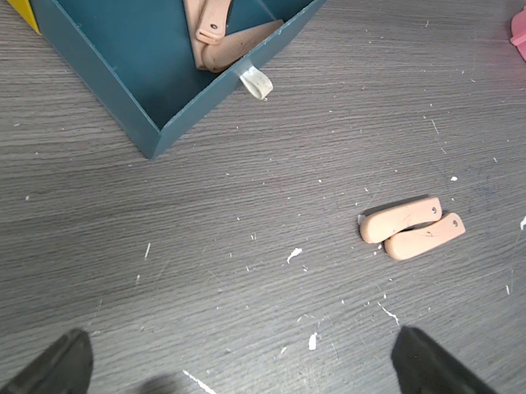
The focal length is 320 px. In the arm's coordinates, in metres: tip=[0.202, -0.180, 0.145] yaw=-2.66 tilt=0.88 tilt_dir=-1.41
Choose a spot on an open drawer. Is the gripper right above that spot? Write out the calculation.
Open drawer: pixel (107, 14)
Where the gripper would land: (164, 318)
Offset right in the image ≈ -0.062 m
Offset up in the image ≈ 0.209 m
Image right, in the arm's axes = (cos(yaw), sin(yaw)) = (cos(-2.66), sin(-2.66)) = (-0.886, -0.463)
Image up, in the arm's axes = (-sin(yaw), cos(yaw)) = (0.463, -0.886)
Move = offset right · image right + offset up · image up = -0.062 · (-0.886, -0.463) + 0.209 · (0.463, -0.886) = (0.152, -0.156) m
New position = tip + move = (0.202, -0.180) + (0.152, -0.156) = (0.354, -0.336) m
Length of the move = √(0.152² + (-0.156)²) = 0.218 m
Lined up (within 0.02 m)? 0.218 ≥ 0.02, so no
